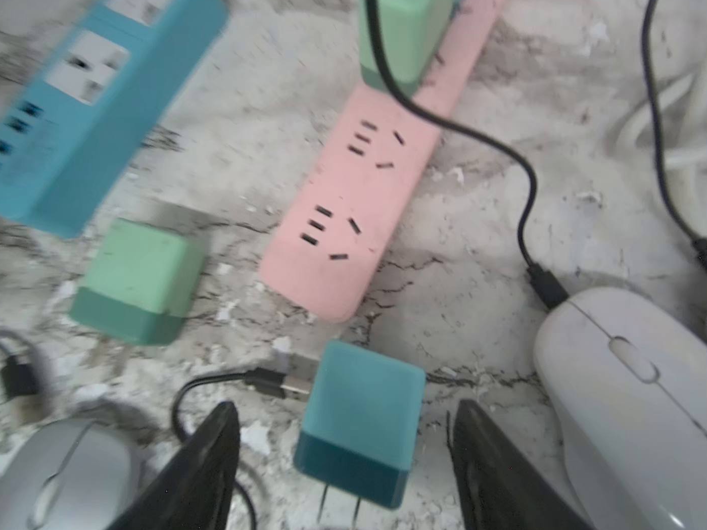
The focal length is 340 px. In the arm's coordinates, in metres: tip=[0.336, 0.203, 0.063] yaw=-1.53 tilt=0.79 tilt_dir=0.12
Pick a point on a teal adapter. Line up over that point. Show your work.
Teal adapter: pixel (358, 417)
Where the gripper would land: (345, 407)
Offset right in the picture ≈ 0.005 m
Offset up in the picture ≈ -0.003 m
Picture right, in the arm's axes = (cos(yaw), sin(yaw)) = (cos(-1.53), sin(-1.53)) = (0.041, -0.999)
Picture up, in the arm's axes = (-sin(yaw), cos(yaw)) = (0.999, 0.041)
Move = offset right × picture right + offset up × picture up = 0.005 × (0.041, -0.999) + (-0.003) × (0.999, 0.041) = (-0.003, -0.005) m
Goal = tip + move = (0.336, 0.203) + (-0.003, -0.005) = (0.333, 0.198) m
Distance to move = √((-0.003)² + (-0.005)²) = 0.006 m
Lined up already (within 0.02 m)? 0.006 < 0.02, so yes
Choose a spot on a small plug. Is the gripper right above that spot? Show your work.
Small plug: pixel (547, 288)
Where the gripper would land: (345, 407)
Offset right in the picture ≈ 0.087 m
Offset up in the picture ≈ 0.042 m
Picture right, in the arm's axes = (cos(yaw), sin(yaw)) = (cos(-1.53), sin(-1.53)) = (0.041, -0.999)
Picture up, in the arm's axes = (-sin(yaw), cos(yaw)) = (0.999, 0.041)
Move = offset right × picture right + offset up × picture up = 0.087 × (0.041, -0.999) + 0.042 × (0.999, 0.041) = (0.046, -0.085) m
Goal = tip + move = (0.336, 0.203) + (0.046, -0.085) = (0.382, 0.118) m
Distance to move = √(0.046² + (-0.085)²) = 0.097 m
Lined up (within 0.02 m)? 0.097 ≥ 0.02, so no
